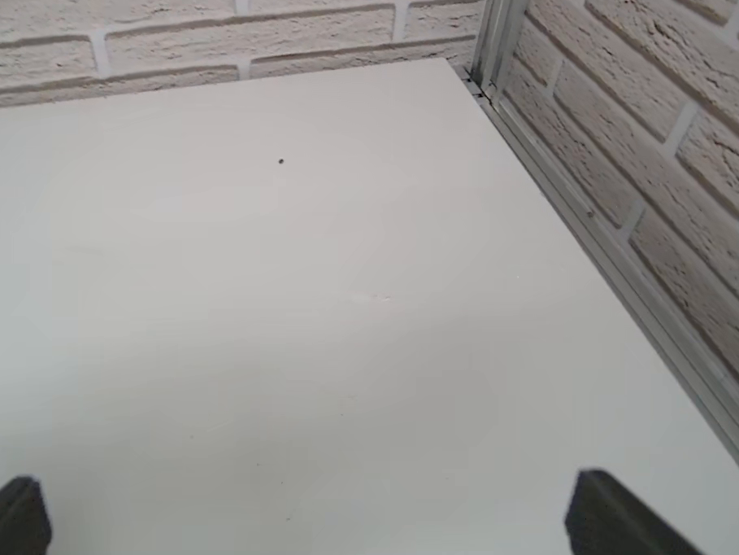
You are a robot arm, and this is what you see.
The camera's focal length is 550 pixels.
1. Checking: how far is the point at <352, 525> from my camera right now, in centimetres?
31.6
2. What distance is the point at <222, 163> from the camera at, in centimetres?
48.8
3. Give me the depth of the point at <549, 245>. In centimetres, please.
45.8
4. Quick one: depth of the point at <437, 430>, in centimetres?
35.5
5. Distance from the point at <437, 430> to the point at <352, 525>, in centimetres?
7.4
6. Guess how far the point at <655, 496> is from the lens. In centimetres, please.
34.5
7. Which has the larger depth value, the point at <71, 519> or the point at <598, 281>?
point at <598, 281>
